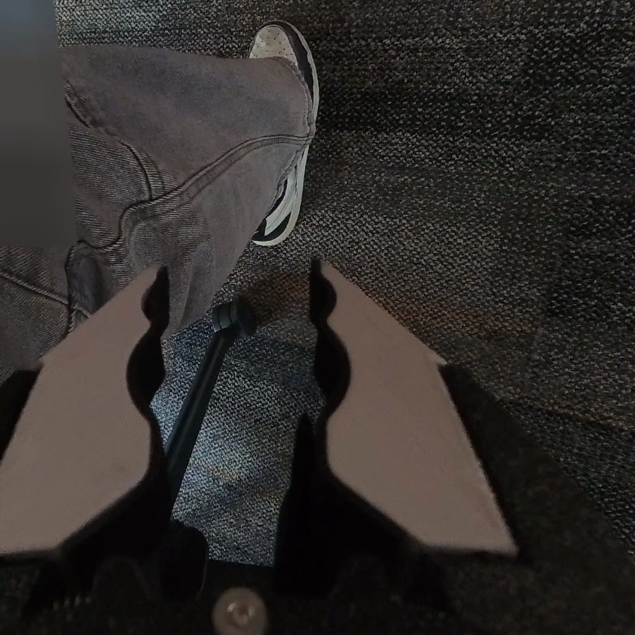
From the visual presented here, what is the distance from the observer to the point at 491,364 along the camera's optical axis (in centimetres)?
63.7

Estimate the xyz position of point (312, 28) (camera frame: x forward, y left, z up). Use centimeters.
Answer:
(65.7, 1.4, 40.3)

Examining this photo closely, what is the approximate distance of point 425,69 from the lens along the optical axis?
0.624 m

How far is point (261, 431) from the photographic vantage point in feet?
2.426

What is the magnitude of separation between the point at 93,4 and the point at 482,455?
972 mm

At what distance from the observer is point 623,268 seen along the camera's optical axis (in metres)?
0.588

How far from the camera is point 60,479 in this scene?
0.215 ft

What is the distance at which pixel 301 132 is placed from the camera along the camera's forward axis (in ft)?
1.587

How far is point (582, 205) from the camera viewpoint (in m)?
0.592

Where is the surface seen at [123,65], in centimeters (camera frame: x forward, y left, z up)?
(27.9, 12.4, 15.9)

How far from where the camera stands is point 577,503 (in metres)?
0.074

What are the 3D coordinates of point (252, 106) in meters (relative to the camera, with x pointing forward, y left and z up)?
(0.384, 0.057, 0.175)

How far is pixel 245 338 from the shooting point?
0.734 metres
